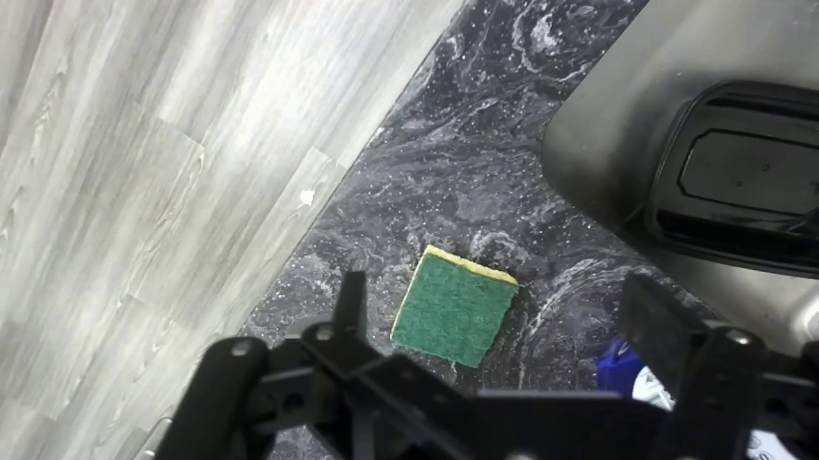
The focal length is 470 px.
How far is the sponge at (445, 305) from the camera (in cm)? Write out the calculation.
True size ≈ 7.2 cm
Edges: (406, 291), (499, 326)
Apparent size = √((499 - 406)² + (326 - 291)²) = 99 px
Depth = focal length × true size / apparent size = 470 × 7.2 / 99 = 34.2 cm
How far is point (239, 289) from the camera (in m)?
1.50
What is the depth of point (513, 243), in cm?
33.3
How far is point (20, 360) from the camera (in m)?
1.68
